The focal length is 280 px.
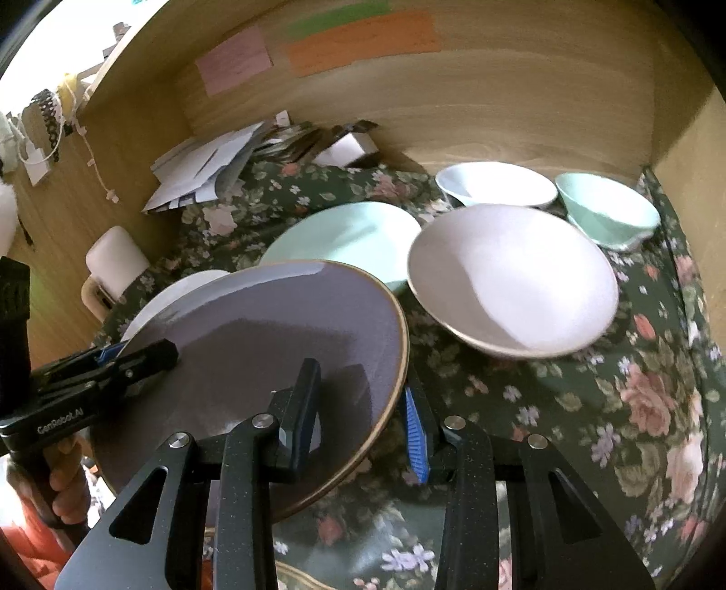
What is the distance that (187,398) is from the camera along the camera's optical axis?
0.131 metres

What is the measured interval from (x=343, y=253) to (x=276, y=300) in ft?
0.493

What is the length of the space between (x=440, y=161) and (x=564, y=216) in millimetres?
188

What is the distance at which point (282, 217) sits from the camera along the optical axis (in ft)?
1.173

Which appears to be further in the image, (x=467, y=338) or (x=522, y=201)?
(x=522, y=201)

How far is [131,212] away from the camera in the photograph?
0.328m

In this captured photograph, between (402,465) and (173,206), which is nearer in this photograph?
(402,465)

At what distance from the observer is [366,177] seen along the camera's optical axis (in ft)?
1.048

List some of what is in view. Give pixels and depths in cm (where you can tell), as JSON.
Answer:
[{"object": "mint bowl", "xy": [608, 208]}, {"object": "flowered cloth", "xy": [590, 409]}, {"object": "pale pink bowl", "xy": [512, 277], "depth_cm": 21.2}, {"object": "white bowl", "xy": [493, 184], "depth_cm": 31.0}]

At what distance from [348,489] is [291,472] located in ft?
0.343

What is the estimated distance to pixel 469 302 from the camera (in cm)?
20.8

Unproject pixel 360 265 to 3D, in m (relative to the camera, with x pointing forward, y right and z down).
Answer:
(0.281, 0.005, -0.036)

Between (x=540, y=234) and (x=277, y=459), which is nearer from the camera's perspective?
(x=277, y=459)

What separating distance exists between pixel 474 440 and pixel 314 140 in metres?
0.398

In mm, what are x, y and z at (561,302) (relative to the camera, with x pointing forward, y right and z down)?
(175, 160, 1)

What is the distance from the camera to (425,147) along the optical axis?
34.3cm

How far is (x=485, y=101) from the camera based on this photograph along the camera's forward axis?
26.0 centimetres

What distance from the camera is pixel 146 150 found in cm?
32.9
